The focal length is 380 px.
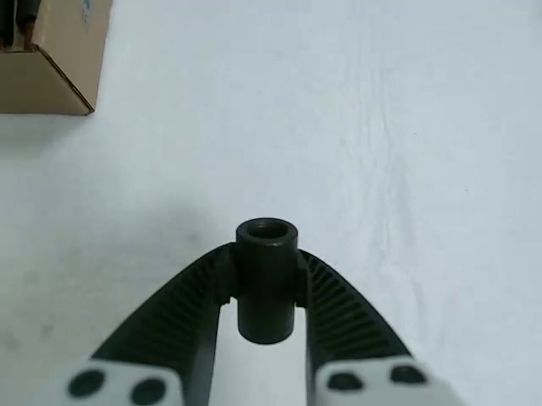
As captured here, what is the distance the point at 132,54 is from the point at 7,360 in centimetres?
16.3

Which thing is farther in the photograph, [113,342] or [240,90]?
[240,90]

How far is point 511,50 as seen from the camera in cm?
21.7

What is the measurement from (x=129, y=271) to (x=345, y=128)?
129mm

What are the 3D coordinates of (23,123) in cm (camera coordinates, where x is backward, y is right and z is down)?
(-19.9, -13.3, -4.2)

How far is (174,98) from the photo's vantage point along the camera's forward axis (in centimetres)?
20.6

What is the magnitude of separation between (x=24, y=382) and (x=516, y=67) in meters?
0.29

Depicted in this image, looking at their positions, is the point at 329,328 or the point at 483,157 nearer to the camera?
the point at 329,328

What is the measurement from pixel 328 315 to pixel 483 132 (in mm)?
155

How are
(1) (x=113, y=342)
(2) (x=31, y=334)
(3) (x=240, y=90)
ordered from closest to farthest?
(1) (x=113, y=342)
(2) (x=31, y=334)
(3) (x=240, y=90)

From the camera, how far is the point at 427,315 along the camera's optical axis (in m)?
0.17

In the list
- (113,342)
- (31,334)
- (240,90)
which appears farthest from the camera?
(240,90)

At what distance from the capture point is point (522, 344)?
171mm

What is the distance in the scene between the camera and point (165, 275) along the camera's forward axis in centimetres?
17.8

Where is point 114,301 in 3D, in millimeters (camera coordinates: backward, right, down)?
(-174, -74, 45)

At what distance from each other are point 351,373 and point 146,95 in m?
0.18

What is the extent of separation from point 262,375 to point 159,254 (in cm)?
7.2

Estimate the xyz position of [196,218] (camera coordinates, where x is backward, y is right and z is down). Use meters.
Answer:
(-0.186, -0.040, 0.007)

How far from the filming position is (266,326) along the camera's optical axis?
130mm

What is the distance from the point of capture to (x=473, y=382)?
0.17 meters

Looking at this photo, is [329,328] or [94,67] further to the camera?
[94,67]

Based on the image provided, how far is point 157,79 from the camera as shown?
20.9 centimetres

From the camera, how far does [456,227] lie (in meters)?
0.19
